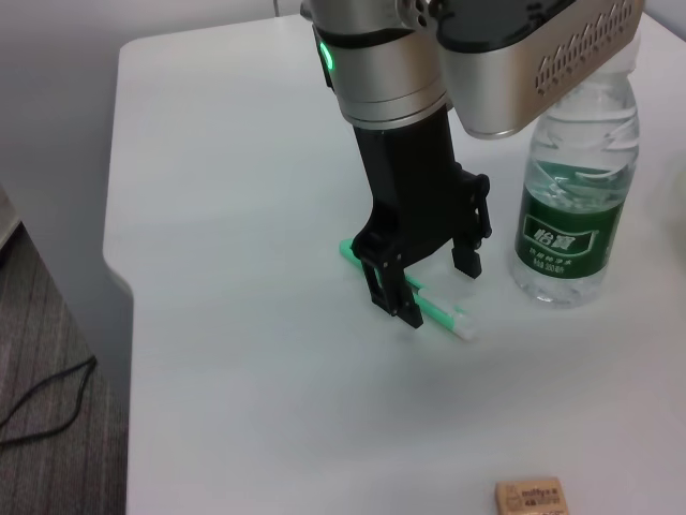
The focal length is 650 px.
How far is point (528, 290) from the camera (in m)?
0.43
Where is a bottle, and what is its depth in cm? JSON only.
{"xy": [584, 145], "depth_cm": 35.6}
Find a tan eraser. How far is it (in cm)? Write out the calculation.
Location: (541, 496)
Edge pixels: (496, 496), (564, 496)
Span in pixels = 564 − 496 = 68 px
Real span ≈ 3.3 cm
Depth = focal length × real span / span in pixels = 650 × 3.3 / 68 = 31.5 cm
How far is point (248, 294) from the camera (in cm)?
45.8
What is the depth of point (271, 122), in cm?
62.8
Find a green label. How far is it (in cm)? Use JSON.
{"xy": [561, 244], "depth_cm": 39.4}
